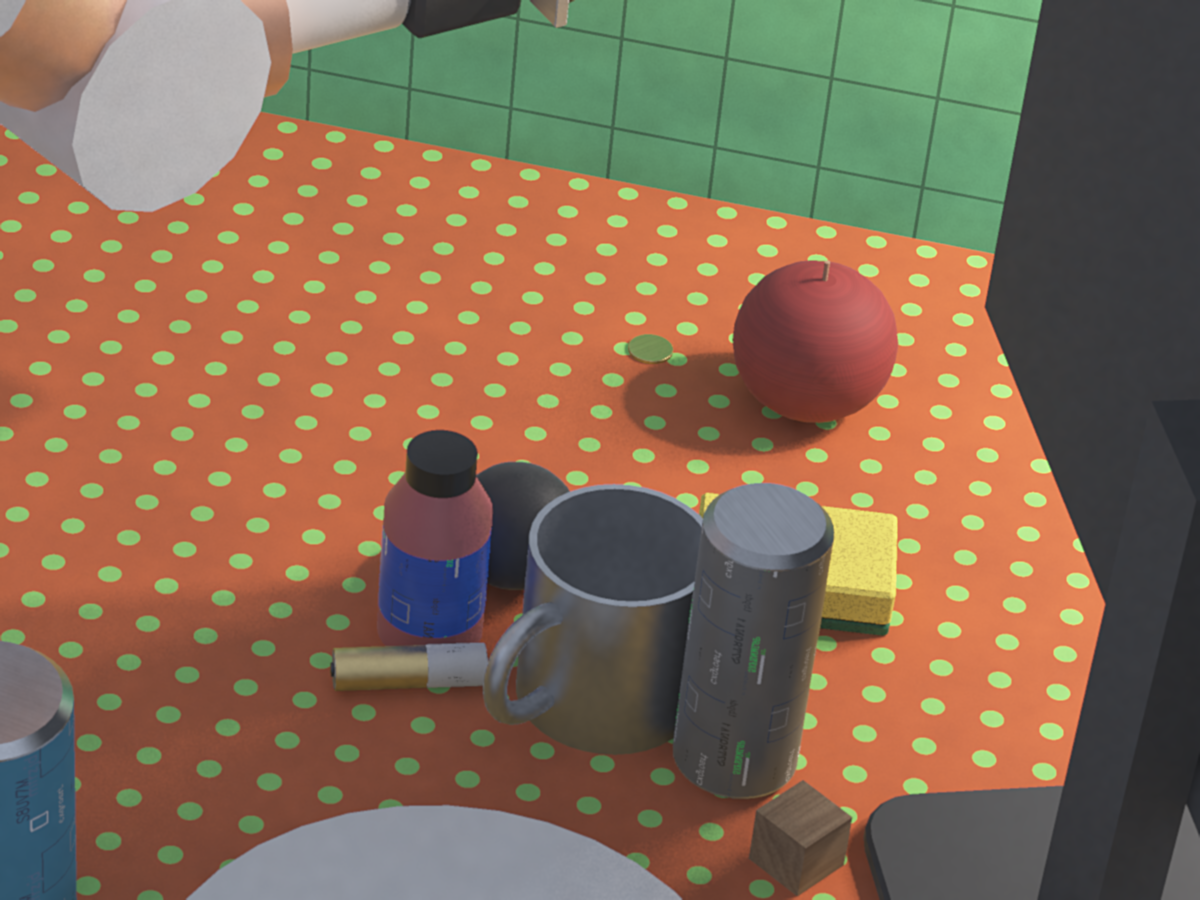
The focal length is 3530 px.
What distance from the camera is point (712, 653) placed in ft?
4.68

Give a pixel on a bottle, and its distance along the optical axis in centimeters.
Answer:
(435, 546), 148.1 centimeters

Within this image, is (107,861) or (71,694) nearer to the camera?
(71,694)

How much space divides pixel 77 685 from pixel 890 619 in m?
0.36

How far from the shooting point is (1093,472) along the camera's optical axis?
4.586 ft

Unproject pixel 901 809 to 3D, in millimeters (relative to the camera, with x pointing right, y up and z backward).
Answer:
(125, -149, -1463)

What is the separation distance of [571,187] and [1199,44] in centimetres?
59.9

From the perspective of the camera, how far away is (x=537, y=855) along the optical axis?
4.645 ft

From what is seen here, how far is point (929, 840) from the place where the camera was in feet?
4.76

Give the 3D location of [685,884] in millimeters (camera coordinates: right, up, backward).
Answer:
(35, -176, -1432)

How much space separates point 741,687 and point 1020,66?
523 mm

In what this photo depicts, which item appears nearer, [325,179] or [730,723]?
[730,723]

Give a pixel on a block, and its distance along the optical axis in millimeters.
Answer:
[800, 837], 1419 millimeters

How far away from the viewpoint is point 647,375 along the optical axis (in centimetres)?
169.6

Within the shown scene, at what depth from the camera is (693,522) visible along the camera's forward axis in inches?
58.47

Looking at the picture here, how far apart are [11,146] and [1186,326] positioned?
2.417ft

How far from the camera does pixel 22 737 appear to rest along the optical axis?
1.29 metres

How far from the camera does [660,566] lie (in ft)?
4.97

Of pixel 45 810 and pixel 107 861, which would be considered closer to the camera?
pixel 45 810
